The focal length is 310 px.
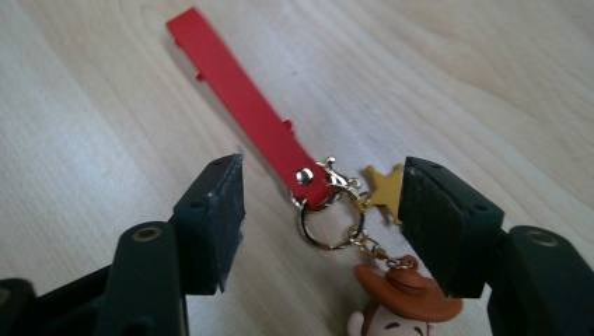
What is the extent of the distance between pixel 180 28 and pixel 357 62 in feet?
0.286

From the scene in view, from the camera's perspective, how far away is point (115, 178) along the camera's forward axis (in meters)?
0.135

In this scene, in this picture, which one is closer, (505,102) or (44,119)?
(44,119)

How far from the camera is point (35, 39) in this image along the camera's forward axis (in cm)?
14.1

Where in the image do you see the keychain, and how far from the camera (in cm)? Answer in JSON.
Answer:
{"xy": [308, 184], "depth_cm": 13.6}

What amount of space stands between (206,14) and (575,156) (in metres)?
0.205

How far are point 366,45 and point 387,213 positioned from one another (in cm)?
8.6

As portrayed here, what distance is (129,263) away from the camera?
5.8cm

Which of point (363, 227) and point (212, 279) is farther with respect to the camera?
point (363, 227)

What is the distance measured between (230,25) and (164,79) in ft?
0.138

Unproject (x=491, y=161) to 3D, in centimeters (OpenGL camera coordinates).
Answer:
(9.9, 0.3, -15.4)

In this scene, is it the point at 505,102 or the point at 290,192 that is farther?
the point at 505,102

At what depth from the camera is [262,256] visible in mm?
135

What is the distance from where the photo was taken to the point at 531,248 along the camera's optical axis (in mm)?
62

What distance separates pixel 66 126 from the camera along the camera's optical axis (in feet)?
0.447

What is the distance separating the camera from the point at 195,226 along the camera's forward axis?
0.070m

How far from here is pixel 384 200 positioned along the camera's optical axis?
142 mm

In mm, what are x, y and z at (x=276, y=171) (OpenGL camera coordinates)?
(-9, -2, -137)
